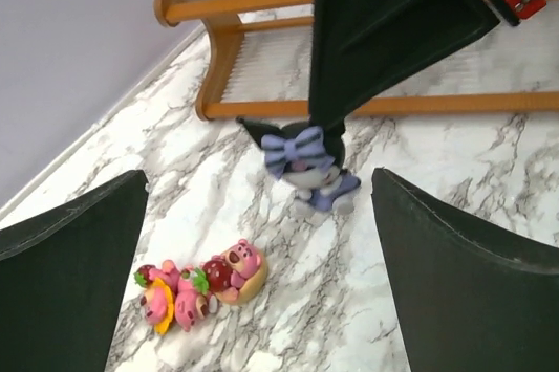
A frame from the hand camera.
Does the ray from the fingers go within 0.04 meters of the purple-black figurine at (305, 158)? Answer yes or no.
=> yes
